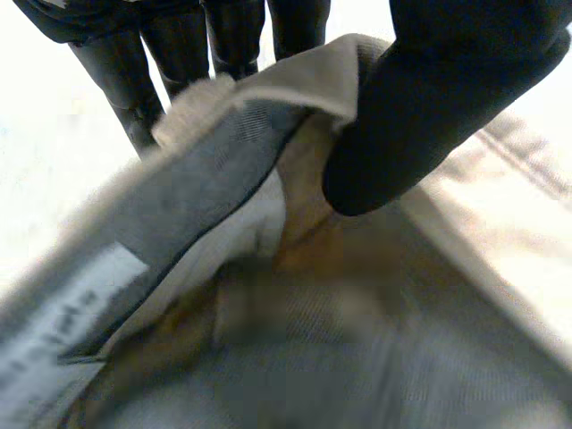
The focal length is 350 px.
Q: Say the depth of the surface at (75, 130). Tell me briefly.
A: The camera is 46.8 cm from the surface at (75, 130).
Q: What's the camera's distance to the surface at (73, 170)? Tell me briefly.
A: Close to 46.6 cm.
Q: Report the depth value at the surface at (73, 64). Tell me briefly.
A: Roughly 47.0 cm.
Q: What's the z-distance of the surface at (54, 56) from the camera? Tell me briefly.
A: That's 46.2 cm.
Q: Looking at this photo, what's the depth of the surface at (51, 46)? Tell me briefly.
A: 46.1 cm.
